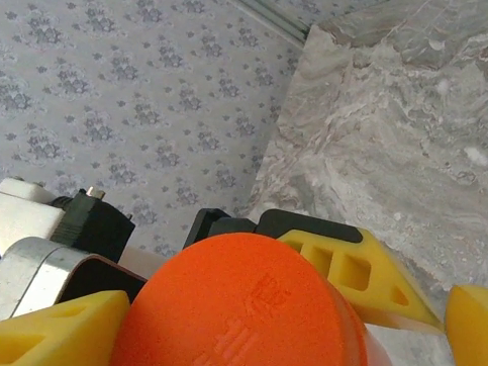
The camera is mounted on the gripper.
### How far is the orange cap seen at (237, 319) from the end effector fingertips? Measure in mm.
17

